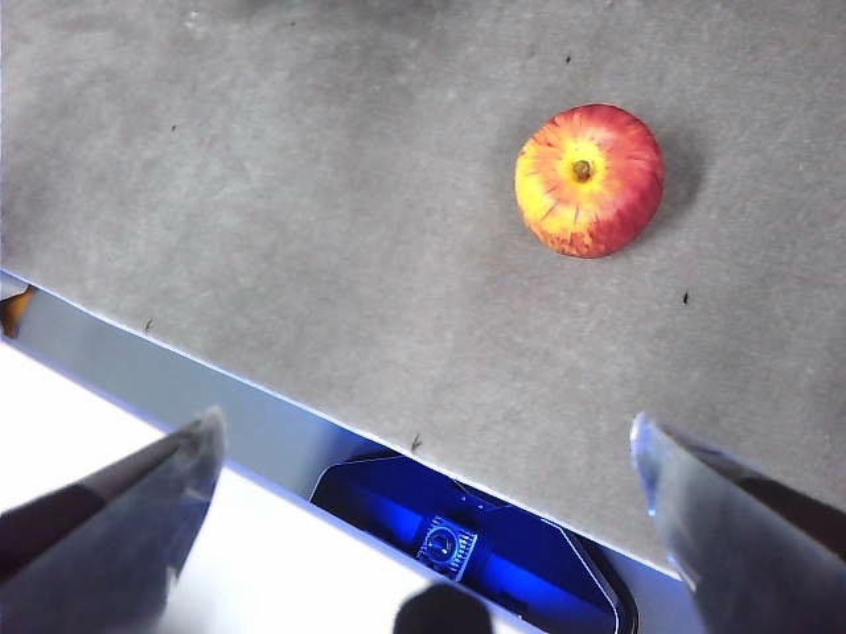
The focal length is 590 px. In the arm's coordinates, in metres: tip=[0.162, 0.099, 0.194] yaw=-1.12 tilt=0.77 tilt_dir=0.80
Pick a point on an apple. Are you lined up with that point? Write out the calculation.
Apple: pixel (588, 175)
Going straight down, the gripper lands at: (544, 485)
Offset right in the image ~ 0.035 m
Offset up in the image ~ 0.135 m
Image right, in the arm's axes = (cos(yaw), sin(yaw)) = (cos(-1.12), sin(-1.12)) = (0.436, -0.900)
Image up, in the arm's axes = (-sin(yaw), cos(yaw)) = (0.900, 0.436)
Move = offset right * image right + offset up * image up = 0.035 * (0.436, -0.900) + 0.135 * (0.900, 0.436) = (0.137, 0.027) m
Goal = tip + move = (0.162, 0.099) + (0.137, 0.027) = (0.299, 0.126) m
Distance to move = sqrt(0.137**2 + 0.027**2) = 0.140 m
Lined up (within 0.02 m)? 0.140 >= 0.02, so no
